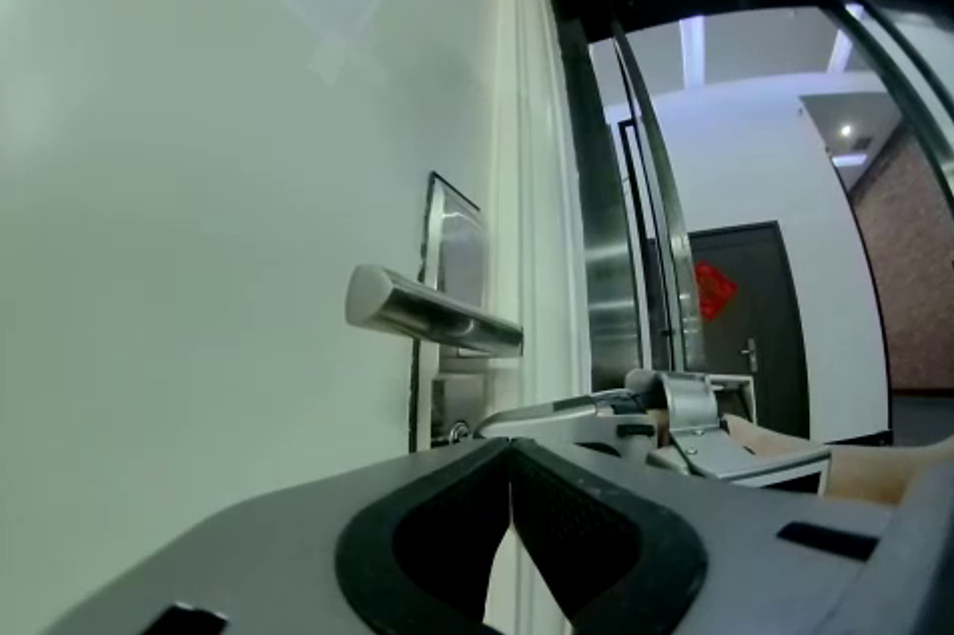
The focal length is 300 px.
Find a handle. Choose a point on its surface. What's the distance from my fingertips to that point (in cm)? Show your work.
Where the fingertips would meet: at (520, 435), depth ≈ 11.0 cm
Handle: at (383, 299), depth ≈ 9.2 cm
Ahead = object depth − fingertip depth = 9.2 − 11.0 = -1.8 cm
Right of the fingertips ≈ -4.5 cm
Down from the fingertips ≈ -5.3 cm
Straight-line distance = √(ahead² + right² + down²) = √((-1.8)² + (-4.5)² + (-5.3)²) = 7.2 cm
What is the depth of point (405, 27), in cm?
20.6
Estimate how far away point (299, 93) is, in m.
0.13
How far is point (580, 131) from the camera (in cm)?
77.2
